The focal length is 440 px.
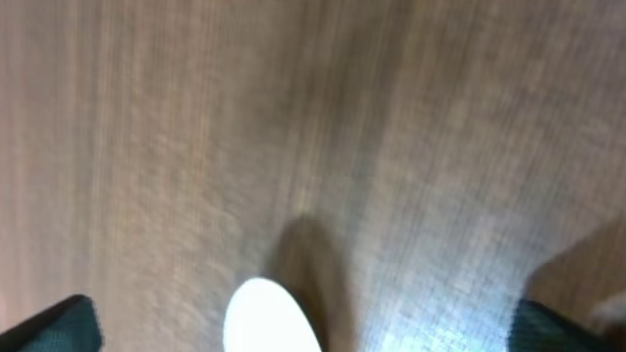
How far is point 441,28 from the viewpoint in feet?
0.328

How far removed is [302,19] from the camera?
0.119 m

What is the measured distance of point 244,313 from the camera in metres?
0.141

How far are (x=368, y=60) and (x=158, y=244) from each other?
4.45 inches

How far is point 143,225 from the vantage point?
17.7 cm

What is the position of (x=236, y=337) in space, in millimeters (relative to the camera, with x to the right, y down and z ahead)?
(-25, 53, 145)

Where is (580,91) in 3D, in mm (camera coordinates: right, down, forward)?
(54, -17, 88)

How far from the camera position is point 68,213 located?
20.8cm

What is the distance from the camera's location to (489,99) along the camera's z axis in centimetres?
9.8

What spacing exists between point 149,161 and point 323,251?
8.1 centimetres

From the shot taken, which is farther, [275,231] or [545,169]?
[275,231]

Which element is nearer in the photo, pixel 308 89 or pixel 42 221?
pixel 308 89

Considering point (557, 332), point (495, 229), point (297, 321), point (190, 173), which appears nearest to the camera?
point (557, 332)

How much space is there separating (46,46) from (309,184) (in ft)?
0.490

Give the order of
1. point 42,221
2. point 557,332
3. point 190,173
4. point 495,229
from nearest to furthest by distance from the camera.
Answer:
point 557,332, point 495,229, point 190,173, point 42,221

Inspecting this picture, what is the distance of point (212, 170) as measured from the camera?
0.150m

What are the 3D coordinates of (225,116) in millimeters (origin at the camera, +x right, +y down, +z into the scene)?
(-28, -19, 142)

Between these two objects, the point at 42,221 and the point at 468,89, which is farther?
the point at 42,221

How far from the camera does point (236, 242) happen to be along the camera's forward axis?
0.490ft

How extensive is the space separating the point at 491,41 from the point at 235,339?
0.384ft

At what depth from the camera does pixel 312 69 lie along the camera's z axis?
120mm

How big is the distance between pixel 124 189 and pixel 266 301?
84 millimetres

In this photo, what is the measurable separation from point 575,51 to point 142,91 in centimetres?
13.9
